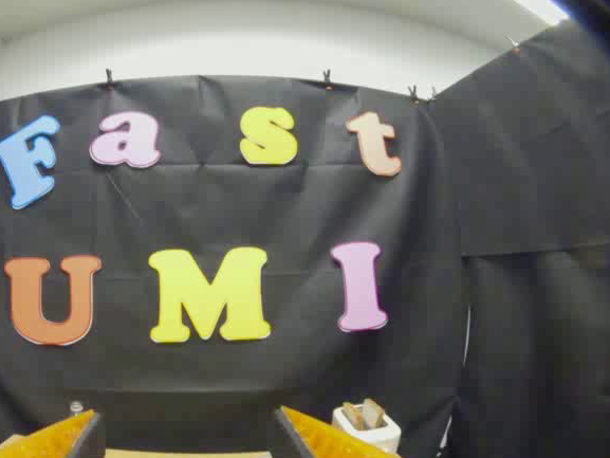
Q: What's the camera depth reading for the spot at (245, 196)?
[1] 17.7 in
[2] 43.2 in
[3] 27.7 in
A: [2]
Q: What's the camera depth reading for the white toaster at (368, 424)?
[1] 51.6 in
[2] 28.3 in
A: [2]
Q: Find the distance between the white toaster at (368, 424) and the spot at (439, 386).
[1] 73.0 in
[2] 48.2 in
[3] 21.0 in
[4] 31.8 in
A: [3]
